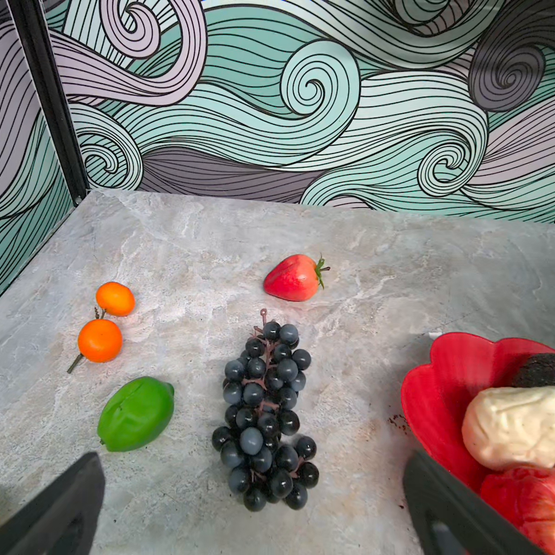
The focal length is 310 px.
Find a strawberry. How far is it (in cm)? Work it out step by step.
Pixel: (292, 282)
Endpoints: (269, 272), (322, 282)
Size in pixels = √((322 - 269)² + (282 - 272)²) = 54 px
Real size ≈ 7.1 cm
Distance = focal length × real size / size in pixels = 310 × 7.1 / 54 = 40.8 cm
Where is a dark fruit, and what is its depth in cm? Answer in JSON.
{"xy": [307, 472], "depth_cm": 25.6}
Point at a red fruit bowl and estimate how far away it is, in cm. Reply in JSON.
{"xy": [474, 365], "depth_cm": 32.5}
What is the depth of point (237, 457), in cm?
23.9
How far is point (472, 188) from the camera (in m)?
0.620
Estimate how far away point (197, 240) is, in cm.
51.3
